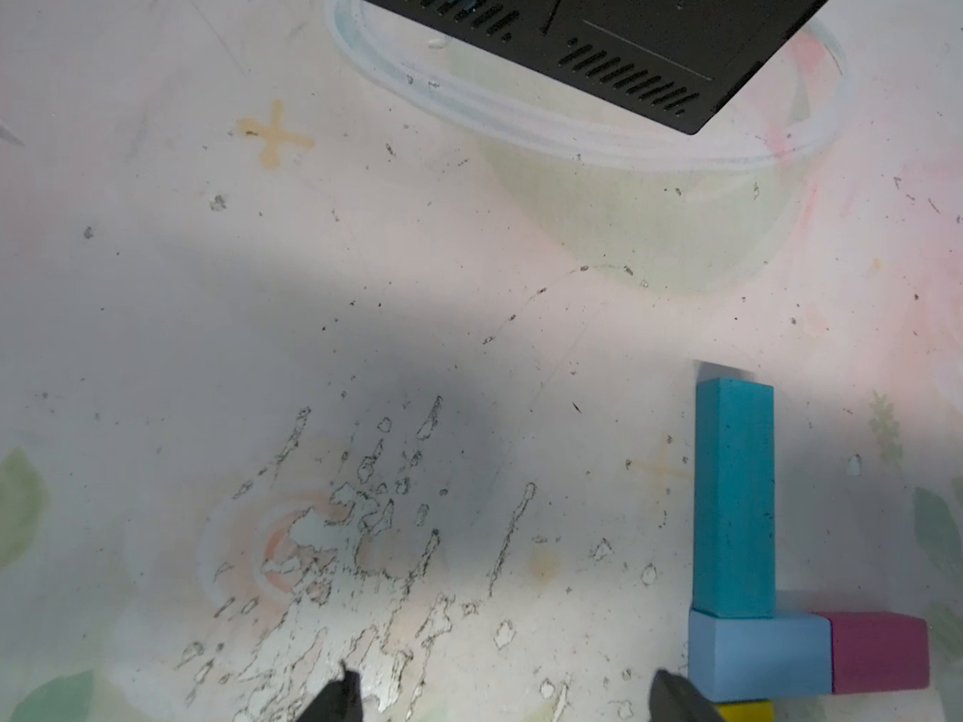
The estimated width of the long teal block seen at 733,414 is 0.031 meters.
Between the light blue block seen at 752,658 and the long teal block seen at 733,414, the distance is 0.087 meters.
